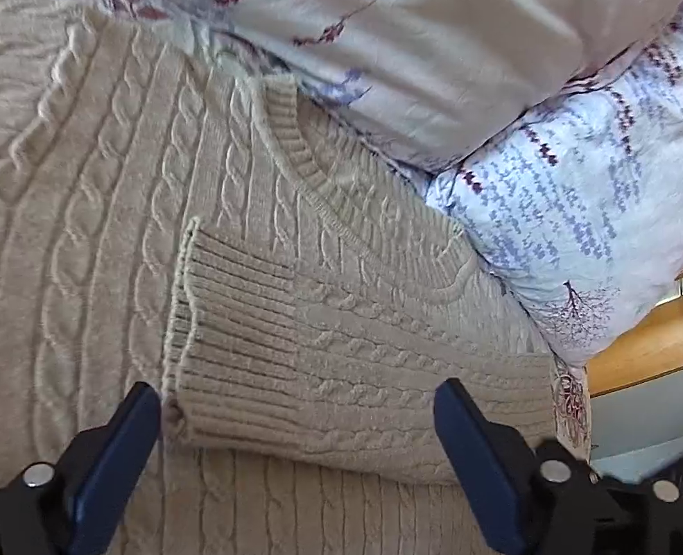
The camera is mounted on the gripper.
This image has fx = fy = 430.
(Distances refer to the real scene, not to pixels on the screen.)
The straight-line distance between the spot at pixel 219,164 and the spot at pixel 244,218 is 2.7 cm.
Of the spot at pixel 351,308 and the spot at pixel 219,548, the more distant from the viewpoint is the spot at pixel 351,308.
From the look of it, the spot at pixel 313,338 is 18.5 cm from the camera.
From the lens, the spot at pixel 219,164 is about 17.5 cm away.
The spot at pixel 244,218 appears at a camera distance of 17.8 cm.
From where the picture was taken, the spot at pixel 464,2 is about 18.4 cm away.
